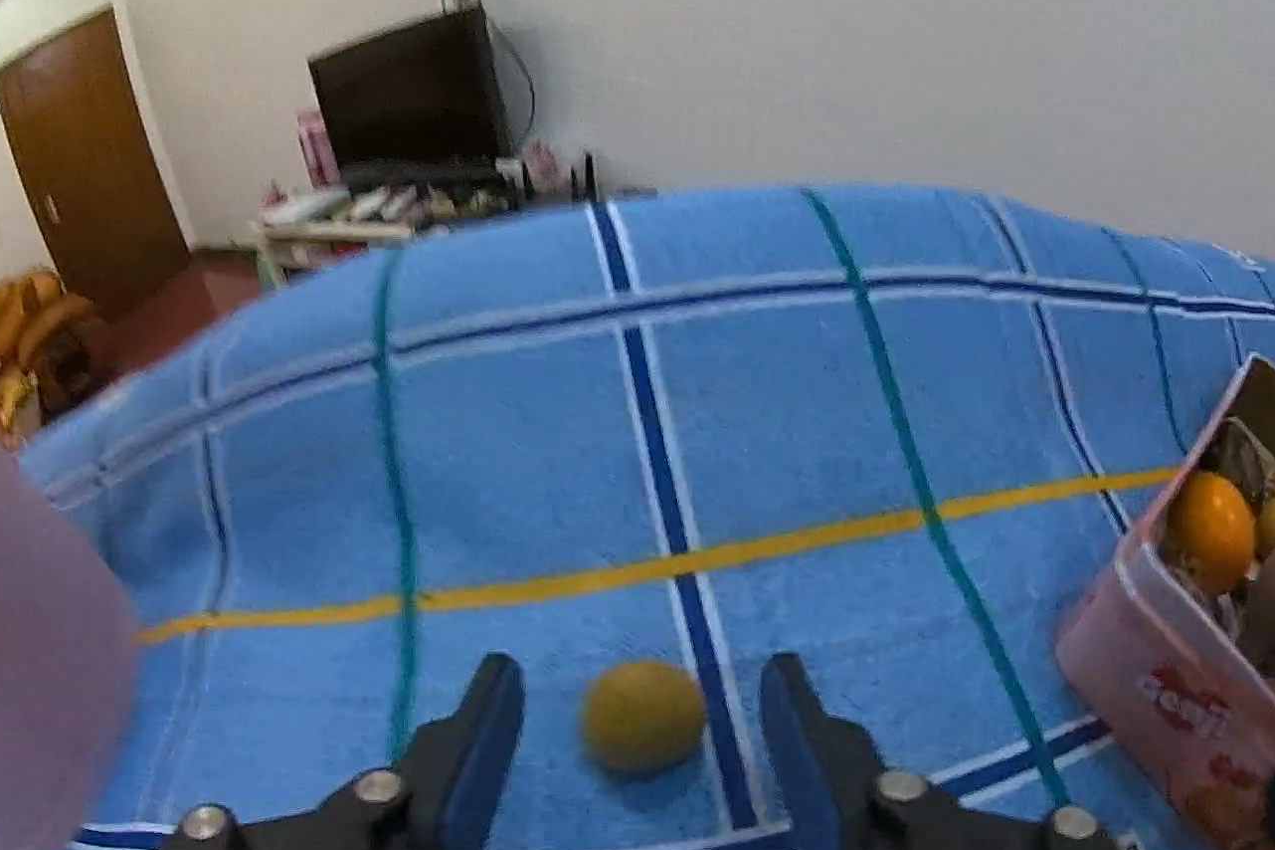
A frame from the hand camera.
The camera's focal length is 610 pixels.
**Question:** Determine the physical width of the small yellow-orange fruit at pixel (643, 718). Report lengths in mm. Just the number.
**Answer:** 28

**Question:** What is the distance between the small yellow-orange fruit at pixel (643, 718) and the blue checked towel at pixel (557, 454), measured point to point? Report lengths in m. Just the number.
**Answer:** 0.083

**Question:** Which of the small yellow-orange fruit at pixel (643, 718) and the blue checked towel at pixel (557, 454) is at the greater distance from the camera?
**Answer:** blue checked towel

